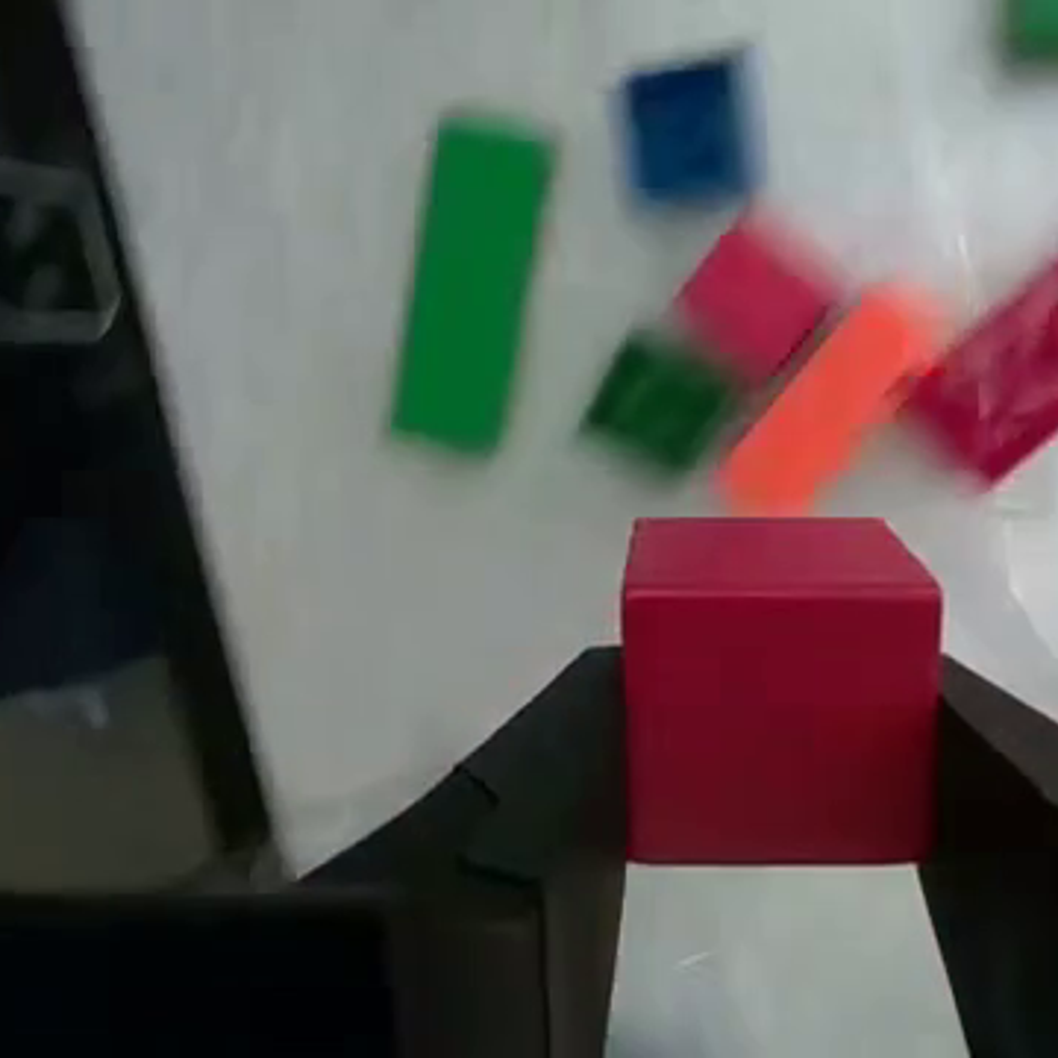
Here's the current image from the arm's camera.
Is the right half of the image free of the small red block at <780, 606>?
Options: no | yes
no
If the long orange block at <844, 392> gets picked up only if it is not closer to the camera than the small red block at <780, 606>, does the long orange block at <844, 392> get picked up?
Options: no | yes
yes
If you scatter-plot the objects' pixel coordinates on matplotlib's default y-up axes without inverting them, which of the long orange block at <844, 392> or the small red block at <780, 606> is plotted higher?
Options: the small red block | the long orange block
the small red block
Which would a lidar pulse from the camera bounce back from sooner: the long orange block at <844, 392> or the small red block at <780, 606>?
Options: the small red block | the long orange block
the small red block
